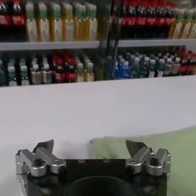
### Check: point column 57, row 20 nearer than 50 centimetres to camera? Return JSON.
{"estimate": false}

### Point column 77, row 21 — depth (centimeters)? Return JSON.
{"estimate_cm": 105.5}

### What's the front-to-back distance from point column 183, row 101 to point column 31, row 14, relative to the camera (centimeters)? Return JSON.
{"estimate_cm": 53.6}

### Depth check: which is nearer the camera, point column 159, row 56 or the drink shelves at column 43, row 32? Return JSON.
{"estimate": "drink shelves at column 43, row 32"}

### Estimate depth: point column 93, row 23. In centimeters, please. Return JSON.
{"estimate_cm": 107.9}

